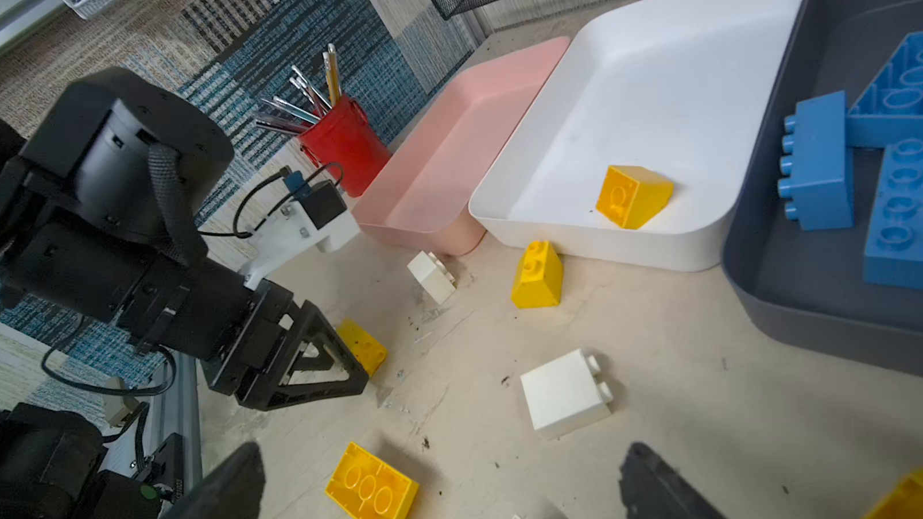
Query: The pink tray seen at column 410, row 210 remains still. In the picture, must the dark grey tray seen at column 904, row 335 travel down or up to get to it?
Result: Up.
Query: Looking at this image, which object is closer to the gripper's fingertips: the yellow lego seen at column 368, row 488 or the white lego seen at column 567, row 397?
Result: The white lego.
Query: Pretend the robot grabs the pink tray seen at column 410, row 210 and brings it to the dark grey tray seen at column 904, row 335. Does the gripper carry it left or right in the frame?
Result: Right.
Query: Locate the white tray seen at column 655, row 93 first; is the pink tray seen at column 410, row 210 on its left or right side in the image?
Result: Left.
Query: Quick one: is the yellow lego seen at column 368, row 488 closer to the lens than the pink tray seen at column 410, row 210, or farther?
Result: Closer.
Query: Which direction on screen, down or up, brings the white tray seen at column 655, row 93 to the white lego seen at column 567, row 397?
Result: Down.
Query: Using the white lego seen at column 567, row 397 as the baseline, is the dark grey tray seen at column 904, row 335 closer to the camera or farther from it?
Result: Closer.
Query: Would you say the dark grey tray seen at column 904, row 335 is closer to the viewer than the white tray seen at column 655, row 93, or farther from the viewer?
Result: Closer.
